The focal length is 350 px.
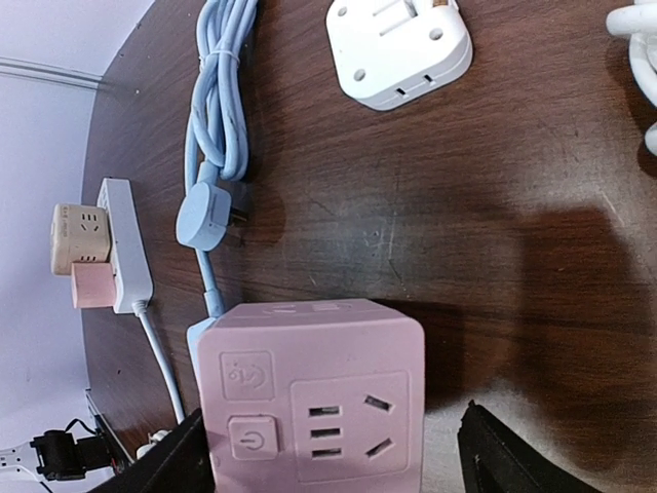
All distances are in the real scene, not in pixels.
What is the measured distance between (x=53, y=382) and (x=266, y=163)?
0.77 m

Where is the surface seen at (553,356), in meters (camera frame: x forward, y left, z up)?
(0.096, -0.074, -0.038)

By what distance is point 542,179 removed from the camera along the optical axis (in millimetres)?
101

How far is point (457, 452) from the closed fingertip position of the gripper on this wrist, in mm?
60

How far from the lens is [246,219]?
0.656 ft

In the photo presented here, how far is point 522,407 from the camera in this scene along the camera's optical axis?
0.10m

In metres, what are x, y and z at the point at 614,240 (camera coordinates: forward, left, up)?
(0.085, -0.089, 0.001)

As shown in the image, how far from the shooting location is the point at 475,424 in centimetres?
8.2

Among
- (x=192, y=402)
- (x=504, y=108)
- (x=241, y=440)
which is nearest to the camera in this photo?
(x=241, y=440)

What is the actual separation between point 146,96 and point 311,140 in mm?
299

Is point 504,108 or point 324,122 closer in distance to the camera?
point 504,108

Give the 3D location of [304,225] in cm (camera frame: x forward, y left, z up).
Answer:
(17.0, 1.4, 0.9)

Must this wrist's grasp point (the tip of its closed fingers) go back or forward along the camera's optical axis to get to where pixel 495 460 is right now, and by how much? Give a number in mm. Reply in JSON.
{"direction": "back", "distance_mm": 24}

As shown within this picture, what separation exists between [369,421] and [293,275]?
4.06 inches

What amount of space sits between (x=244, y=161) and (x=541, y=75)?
0.15 metres

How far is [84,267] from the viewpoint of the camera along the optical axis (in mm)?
276

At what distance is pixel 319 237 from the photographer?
164 mm

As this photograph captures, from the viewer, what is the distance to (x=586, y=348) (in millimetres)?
89

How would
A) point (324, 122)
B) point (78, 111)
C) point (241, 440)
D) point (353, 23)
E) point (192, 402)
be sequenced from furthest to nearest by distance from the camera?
point (78, 111) > point (192, 402) > point (324, 122) > point (353, 23) > point (241, 440)

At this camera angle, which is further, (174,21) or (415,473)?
(174,21)

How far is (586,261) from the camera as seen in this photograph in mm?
91

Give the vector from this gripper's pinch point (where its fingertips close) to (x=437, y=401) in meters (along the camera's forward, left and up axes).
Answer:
(0.031, -0.039, -0.007)

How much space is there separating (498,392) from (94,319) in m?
0.61

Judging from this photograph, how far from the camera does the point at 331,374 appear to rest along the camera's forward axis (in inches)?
3.20

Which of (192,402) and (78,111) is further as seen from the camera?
(78,111)

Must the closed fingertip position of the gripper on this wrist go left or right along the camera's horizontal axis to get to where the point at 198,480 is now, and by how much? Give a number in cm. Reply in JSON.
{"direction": "left", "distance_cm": 3.8}

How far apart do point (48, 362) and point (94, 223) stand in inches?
20.84
